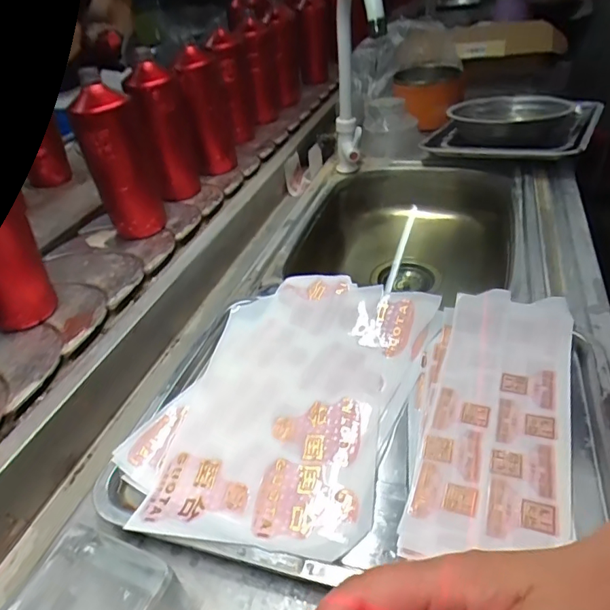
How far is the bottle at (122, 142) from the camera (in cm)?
66.1
